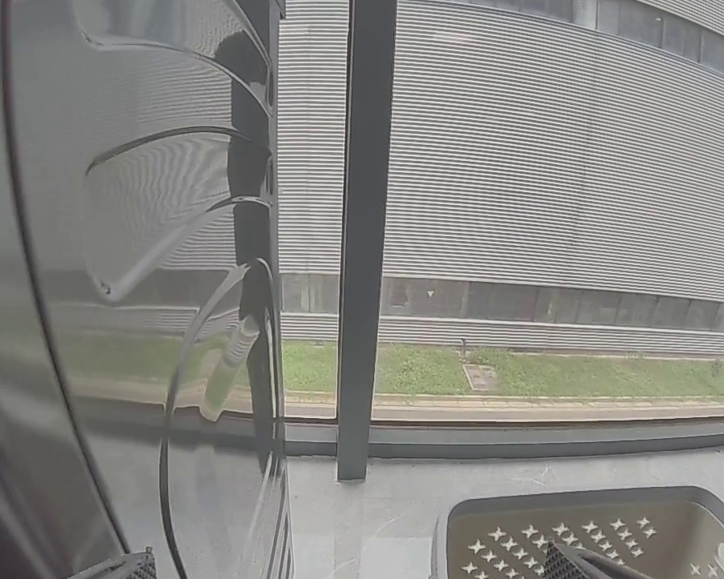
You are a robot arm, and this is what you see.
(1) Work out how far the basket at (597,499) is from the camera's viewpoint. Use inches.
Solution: 15.7 in
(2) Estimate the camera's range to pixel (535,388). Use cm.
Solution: 100.1 cm
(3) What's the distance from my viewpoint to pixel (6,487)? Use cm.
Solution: 7.7 cm
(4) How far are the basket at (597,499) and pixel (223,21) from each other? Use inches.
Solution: 21.8 in
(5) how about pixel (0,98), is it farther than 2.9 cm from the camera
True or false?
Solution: True
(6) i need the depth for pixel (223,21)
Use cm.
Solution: 22.3 cm
